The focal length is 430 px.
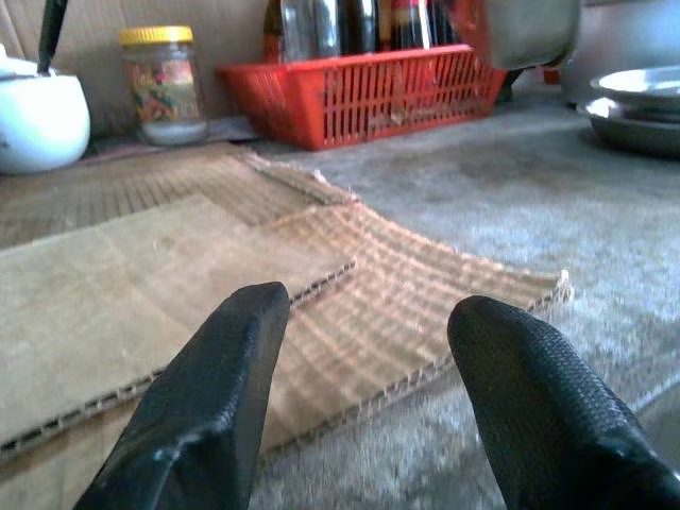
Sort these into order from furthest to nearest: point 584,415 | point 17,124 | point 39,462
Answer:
point 17,124 > point 39,462 > point 584,415

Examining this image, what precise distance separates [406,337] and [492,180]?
191 mm

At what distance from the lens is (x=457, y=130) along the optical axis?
45.8cm

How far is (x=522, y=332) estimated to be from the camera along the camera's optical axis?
0.251ft

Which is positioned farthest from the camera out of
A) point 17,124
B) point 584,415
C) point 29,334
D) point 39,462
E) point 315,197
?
point 17,124

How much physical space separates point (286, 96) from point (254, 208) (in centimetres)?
18.4

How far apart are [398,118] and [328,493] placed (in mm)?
410

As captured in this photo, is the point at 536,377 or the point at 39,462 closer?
the point at 536,377

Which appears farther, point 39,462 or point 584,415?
point 39,462

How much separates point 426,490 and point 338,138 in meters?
0.369

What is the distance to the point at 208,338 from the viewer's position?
0.252ft

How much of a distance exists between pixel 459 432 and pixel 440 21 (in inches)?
18.52

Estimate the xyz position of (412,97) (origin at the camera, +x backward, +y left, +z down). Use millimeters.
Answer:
(-448, -74, -164)

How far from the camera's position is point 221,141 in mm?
486

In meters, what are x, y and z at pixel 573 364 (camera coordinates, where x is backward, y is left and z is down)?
(-0.067, -0.036, 0.017)

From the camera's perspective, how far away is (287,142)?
0.468 metres

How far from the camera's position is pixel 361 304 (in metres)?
0.156

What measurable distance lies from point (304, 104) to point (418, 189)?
0.530 ft

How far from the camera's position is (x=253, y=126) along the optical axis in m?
0.538

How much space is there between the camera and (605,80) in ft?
1.173

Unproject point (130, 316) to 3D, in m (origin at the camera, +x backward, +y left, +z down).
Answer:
(-0.156, 0.076, 0.022)

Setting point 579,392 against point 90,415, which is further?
point 90,415

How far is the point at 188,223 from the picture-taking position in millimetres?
228
